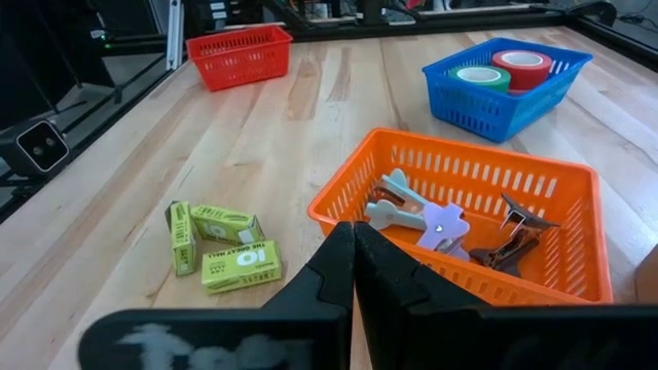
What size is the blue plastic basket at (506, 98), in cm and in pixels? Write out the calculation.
Actual span ≈ 17.4 cm
Opposite edges: (435, 116), (585, 52)
Span in pixels = √((585 − 435)² + (116 − 52)²) = 163 px
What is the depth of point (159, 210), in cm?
30.4
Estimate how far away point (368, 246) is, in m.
0.087
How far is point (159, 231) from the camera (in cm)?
28.2
